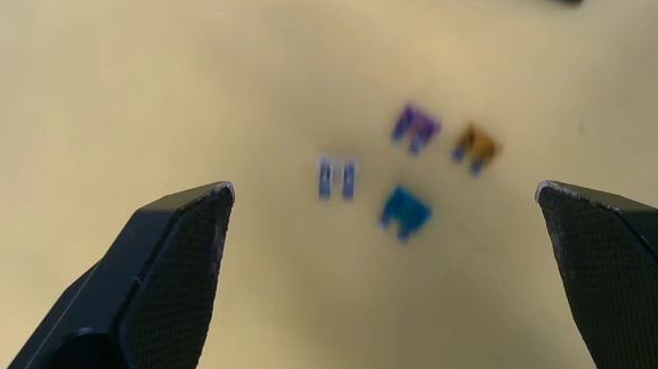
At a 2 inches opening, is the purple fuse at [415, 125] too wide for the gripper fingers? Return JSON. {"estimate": false}
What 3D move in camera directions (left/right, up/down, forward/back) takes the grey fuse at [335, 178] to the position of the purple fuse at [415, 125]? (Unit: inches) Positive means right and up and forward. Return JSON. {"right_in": 1.4, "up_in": 0.9, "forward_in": 0.3}
